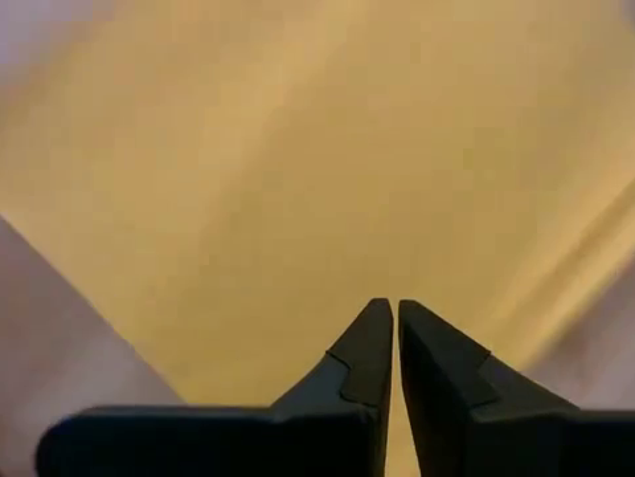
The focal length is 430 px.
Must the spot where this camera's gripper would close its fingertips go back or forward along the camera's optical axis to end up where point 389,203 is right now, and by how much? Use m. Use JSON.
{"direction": "forward", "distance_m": 0.115}

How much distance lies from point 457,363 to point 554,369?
19.6cm

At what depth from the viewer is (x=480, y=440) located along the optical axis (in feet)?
0.17

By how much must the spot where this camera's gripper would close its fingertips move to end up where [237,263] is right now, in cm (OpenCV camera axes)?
(-5.7, -0.8, 10.6)

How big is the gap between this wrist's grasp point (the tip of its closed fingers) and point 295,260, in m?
0.11

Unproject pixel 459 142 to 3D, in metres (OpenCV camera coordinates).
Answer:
(0.078, -0.052, 0.229)

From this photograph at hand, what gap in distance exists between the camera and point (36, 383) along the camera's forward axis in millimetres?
204

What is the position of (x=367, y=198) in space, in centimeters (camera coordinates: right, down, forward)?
(2.6, -2.1, 22.2)

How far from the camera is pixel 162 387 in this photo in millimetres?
208

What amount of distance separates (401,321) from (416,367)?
0.01 meters

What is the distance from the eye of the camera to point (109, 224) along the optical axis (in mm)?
211

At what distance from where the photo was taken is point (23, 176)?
0.21m

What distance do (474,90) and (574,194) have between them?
8.2 centimetres

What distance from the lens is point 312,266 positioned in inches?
8.54

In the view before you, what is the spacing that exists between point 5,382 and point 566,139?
31.1 cm

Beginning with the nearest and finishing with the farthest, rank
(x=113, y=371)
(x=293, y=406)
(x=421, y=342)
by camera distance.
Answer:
(x=293, y=406)
(x=421, y=342)
(x=113, y=371)

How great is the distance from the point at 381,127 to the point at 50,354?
19.4 centimetres

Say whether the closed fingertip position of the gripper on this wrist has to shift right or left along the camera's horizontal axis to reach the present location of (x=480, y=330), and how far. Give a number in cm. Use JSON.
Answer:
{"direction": "right", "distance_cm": 6.9}

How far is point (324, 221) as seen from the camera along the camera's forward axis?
21.9cm

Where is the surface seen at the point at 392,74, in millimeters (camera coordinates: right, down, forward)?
(41, -88, 229)

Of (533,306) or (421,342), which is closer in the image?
(421,342)

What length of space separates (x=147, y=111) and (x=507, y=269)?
0.20 metres

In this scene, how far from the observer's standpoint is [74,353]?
206 mm

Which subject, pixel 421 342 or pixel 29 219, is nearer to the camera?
pixel 421 342

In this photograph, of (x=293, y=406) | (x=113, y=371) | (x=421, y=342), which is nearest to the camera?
(x=293, y=406)

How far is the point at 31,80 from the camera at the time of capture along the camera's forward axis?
0.21 meters

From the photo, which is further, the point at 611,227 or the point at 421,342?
the point at 611,227
